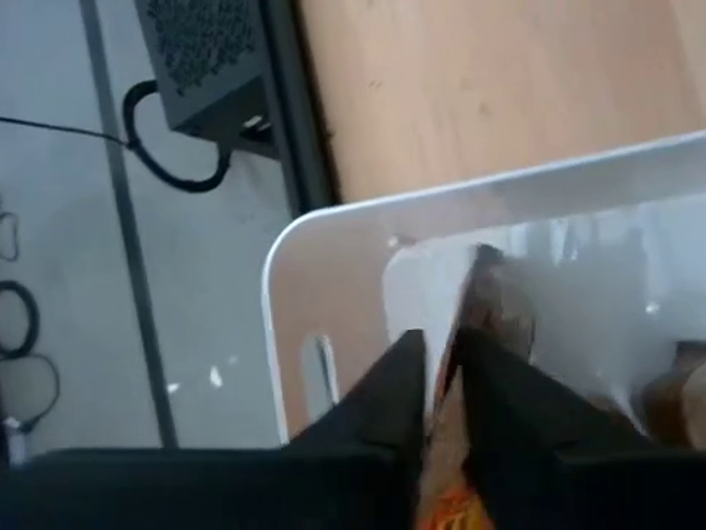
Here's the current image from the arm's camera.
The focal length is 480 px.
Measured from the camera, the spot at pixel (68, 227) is 1.698 m away.
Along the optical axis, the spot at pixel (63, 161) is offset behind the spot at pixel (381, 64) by 1.477 m.
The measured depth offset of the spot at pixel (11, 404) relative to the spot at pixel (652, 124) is 1.688 m.
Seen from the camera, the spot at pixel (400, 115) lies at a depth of 0.223 m.
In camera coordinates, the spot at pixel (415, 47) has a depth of 0.219 m.
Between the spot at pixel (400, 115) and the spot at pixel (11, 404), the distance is 2.151 m.
